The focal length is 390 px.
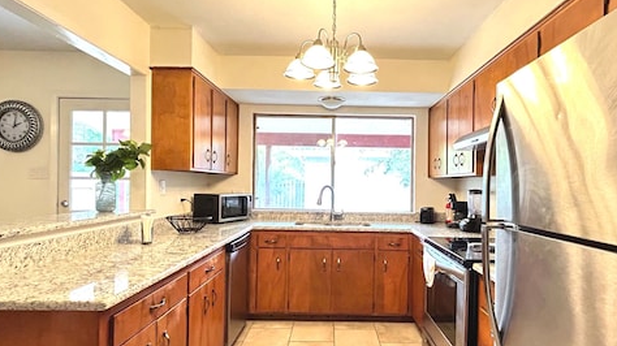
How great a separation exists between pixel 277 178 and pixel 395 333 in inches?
81.9

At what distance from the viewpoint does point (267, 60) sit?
366cm

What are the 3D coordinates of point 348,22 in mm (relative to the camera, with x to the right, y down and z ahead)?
(298, -1095, 2857)

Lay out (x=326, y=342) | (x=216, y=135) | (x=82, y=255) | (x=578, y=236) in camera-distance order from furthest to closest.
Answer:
(x=216, y=135) > (x=326, y=342) > (x=82, y=255) > (x=578, y=236)

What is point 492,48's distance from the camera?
100 inches

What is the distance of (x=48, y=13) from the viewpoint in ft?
6.74

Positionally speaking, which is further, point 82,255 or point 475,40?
point 475,40

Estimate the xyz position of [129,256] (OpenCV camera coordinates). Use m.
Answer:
(-0.94, 0.44, 2.11)

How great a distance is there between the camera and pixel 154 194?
3.13 meters

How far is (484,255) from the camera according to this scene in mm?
1175

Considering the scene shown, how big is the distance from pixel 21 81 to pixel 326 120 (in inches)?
116

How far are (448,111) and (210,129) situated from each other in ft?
7.07

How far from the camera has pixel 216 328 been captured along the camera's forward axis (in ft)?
8.45

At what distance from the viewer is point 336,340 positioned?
3135 mm

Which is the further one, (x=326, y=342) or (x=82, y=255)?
(x=326, y=342)

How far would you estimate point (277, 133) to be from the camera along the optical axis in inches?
176

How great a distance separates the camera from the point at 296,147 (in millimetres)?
4437

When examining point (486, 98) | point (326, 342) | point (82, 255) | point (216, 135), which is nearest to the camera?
point (82, 255)

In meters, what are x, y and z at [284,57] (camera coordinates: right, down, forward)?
(-0.21, -1.06, 3.65)

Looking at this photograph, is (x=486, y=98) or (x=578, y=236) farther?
(x=486, y=98)

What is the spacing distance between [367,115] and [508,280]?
3.35 meters

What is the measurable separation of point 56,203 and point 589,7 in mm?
4335

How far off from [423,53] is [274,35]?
134 centimetres
